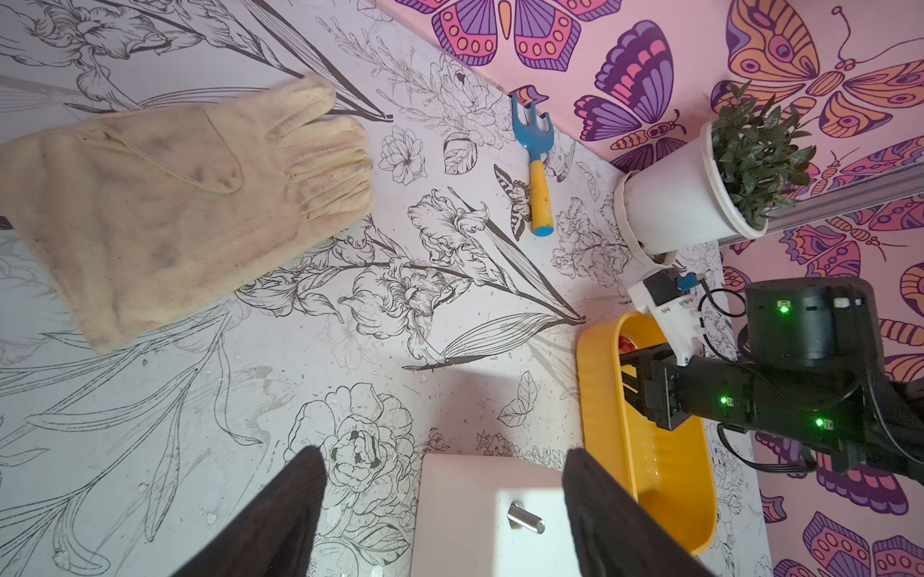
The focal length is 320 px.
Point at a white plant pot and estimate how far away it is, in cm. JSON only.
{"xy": [681, 211], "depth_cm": 45.8}
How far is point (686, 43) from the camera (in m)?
0.406
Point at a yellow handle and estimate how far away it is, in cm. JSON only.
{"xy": [544, 223], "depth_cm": 40.6}
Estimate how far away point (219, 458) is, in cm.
21.6
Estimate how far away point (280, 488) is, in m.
0.076
